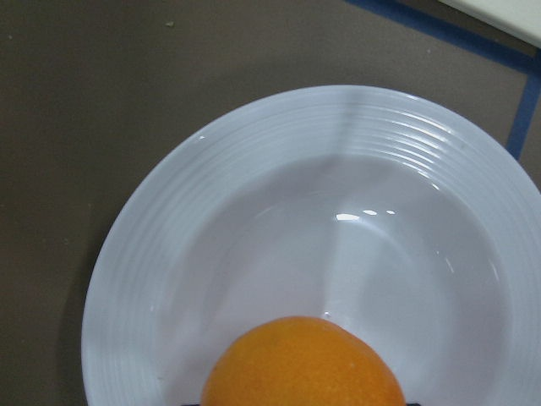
Input: Please compute the straight-line distance between the point at (494,338) and the point at (505,203). In meters, please.
Output: 0.067 m
Input: Verify: the point at (362,255) has smaller depth from the camera than the point at (137,363). True or false?
Output: False.
Input: Determine whether the point at (103,54) is located at a distance greater than 0.35 m from the camera. True or false?
Output: False.
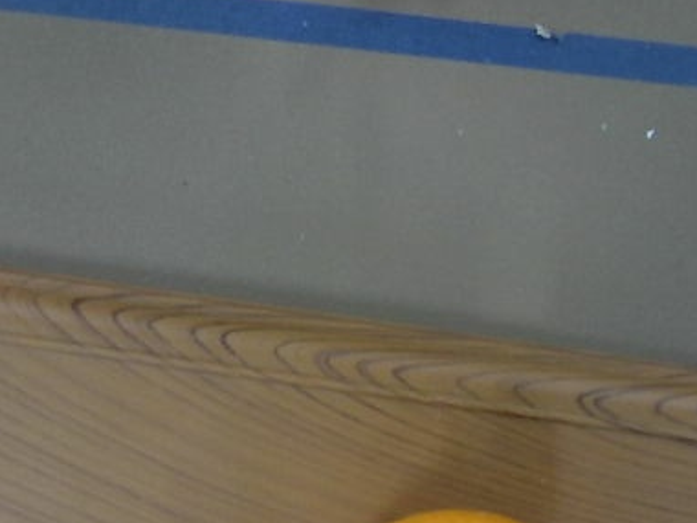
Input: Please compute the straight-line distance between the point at (283,109) and the point at (486,433). In meters, please.
Output: 0.090 m
Input: Determine whether the point at (309,446) is located at a distance greater than 0.1 m from the camera. True or false?
Output: True.
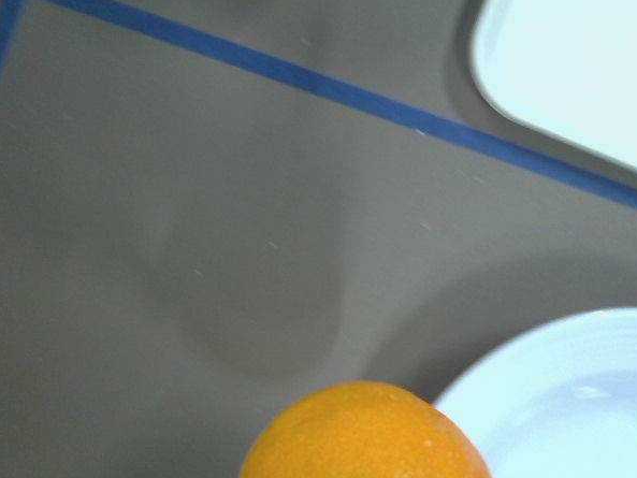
Input: Please compute the straight-line distance between the point at (240,454) and the point at (624,386). In meters, please.
Output: 0.180 m
Input: Determine whether the point at (624,386) is located at a distance greater than 0.5 m from the camera. True or false?
Output: False.
